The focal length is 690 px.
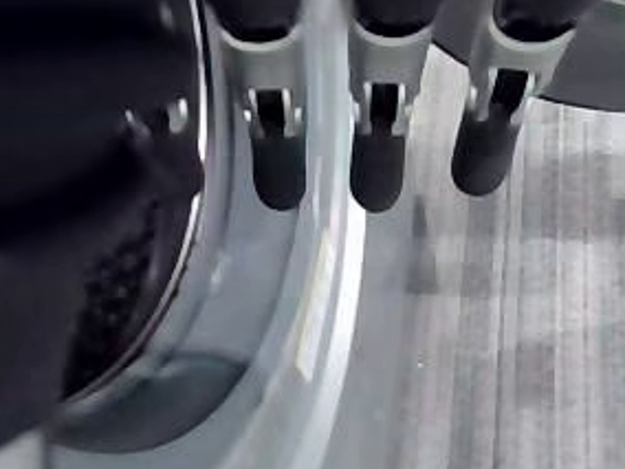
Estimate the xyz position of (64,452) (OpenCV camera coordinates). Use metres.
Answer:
(-0.091, 0.081, 0.255)

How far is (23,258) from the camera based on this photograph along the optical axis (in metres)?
0.066

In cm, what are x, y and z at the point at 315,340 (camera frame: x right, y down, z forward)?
(0.2, 5.6, 35.8)

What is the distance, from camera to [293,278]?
386 mm

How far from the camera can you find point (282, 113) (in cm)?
19.5

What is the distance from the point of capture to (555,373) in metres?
0.515

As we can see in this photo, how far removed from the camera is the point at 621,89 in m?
0.379

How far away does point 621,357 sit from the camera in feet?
1.670

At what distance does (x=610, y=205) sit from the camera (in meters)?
0.602

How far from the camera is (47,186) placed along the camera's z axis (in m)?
0.068

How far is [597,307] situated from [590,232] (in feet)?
0.254

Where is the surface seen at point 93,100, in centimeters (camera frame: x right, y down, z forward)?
(-2.0, -1.2, 6.7)

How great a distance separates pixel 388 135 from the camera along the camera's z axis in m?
0.188

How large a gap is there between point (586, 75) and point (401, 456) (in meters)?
0.295

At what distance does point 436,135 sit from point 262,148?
52.8 centimetres

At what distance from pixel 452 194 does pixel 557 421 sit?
0.249 meters

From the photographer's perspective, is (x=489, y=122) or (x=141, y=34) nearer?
(x=141, y=34)

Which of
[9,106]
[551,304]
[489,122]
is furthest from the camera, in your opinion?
[551,304]

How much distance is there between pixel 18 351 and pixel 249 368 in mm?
292

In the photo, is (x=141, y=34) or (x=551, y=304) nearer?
(x=141, y=34)

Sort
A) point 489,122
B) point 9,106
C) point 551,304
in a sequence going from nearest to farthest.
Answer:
1. point 9,106
2. point 489,122
3. point 551,304

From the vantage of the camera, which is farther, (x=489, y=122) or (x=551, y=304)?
(x=551, y=304)
